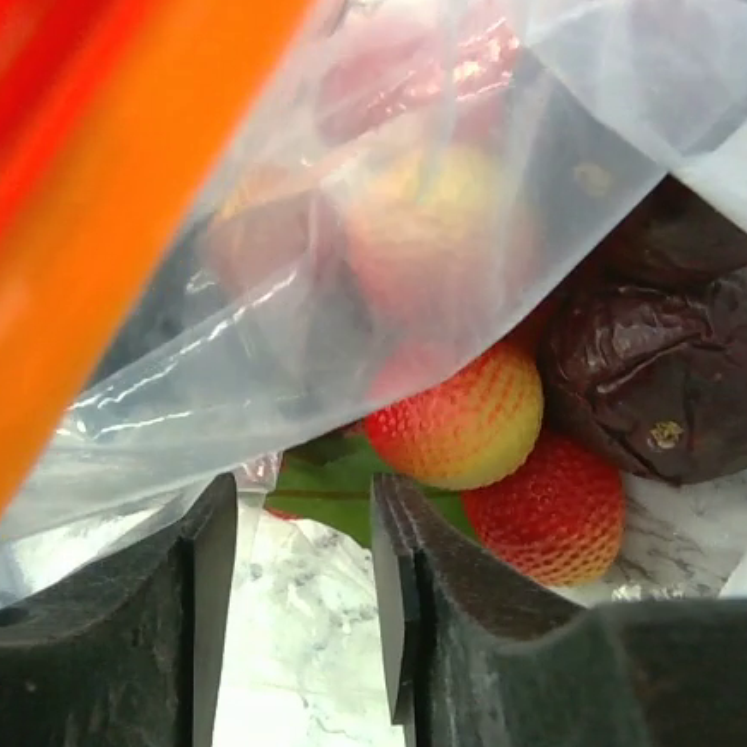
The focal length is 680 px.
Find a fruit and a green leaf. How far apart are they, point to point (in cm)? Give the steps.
Fruit: pixel (549, 518), depth ≈ 15.5 cm
Green leaf: pixel (321, 490), depth ≈ 15.9 cm
Offset across the image ≈ 5.3 cm
Depth offset = 15.9 − 15.5 = 0.4 cm
Total distance = √(offset across the image² + depth offset²) = √(5.3² + 0.4²) = 5.3 cm
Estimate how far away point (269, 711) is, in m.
0.263
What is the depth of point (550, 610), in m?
0.073
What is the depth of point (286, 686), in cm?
25.7
